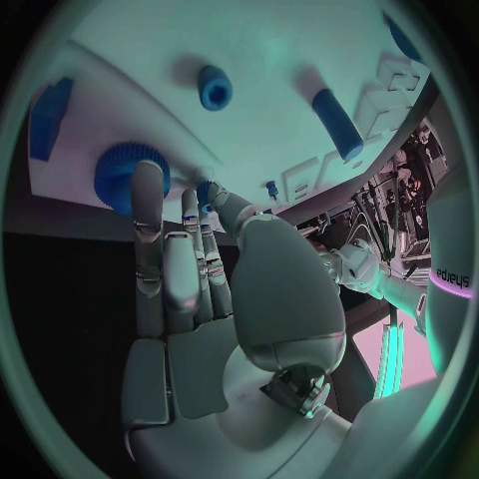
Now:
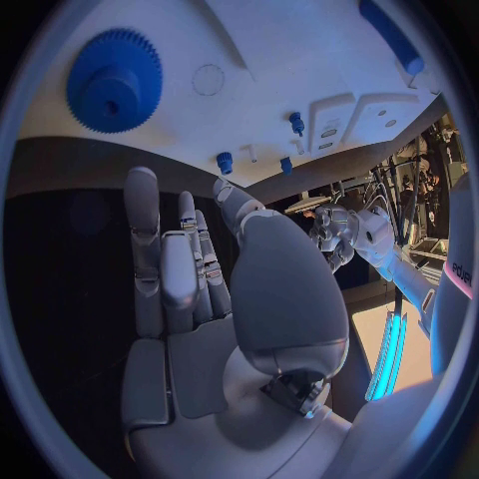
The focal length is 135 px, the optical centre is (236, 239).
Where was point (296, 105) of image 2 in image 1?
[271, 175]
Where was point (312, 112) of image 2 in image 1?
[284, 178]
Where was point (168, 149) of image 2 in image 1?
[169, 216]
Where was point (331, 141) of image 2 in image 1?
[305, 192]
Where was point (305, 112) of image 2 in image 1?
[279, 179]
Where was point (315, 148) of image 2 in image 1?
[292, 199]
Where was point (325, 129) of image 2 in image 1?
[297, 186]
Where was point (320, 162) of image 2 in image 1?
[300, 206]
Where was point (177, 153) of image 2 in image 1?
[176, 219]
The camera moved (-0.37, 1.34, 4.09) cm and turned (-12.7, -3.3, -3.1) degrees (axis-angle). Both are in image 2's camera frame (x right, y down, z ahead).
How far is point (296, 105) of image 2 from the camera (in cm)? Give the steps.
Match in image 1: (271, 175)
Lens distortion: too large to triangulate
Depth by eye ≈ 10.4 cm
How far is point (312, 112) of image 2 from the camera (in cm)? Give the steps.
Match in image 1: (284, 178)
Lens distortion: too large to triangulate
Depth by eye ≈ 10.9 cm
